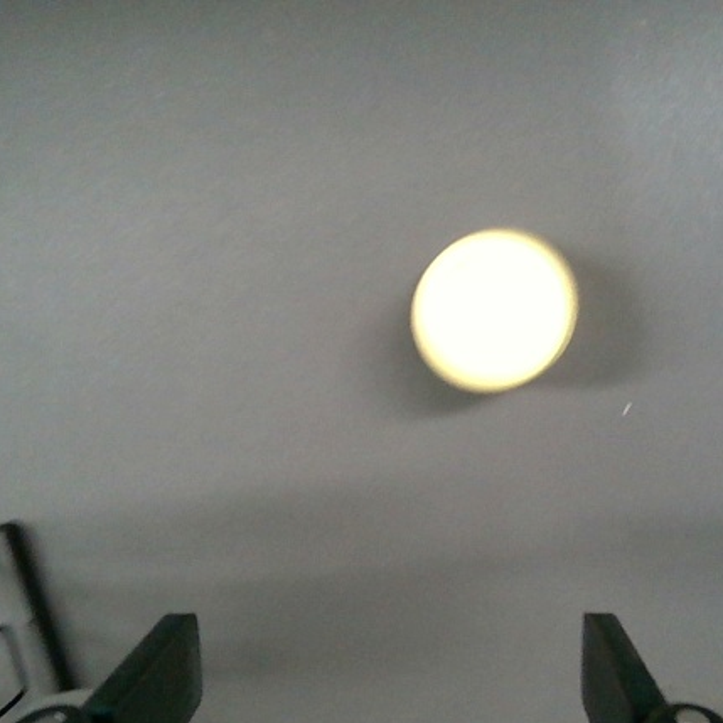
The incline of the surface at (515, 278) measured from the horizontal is 4 deg.
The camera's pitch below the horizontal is 78 deg.
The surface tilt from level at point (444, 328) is 20 deg.
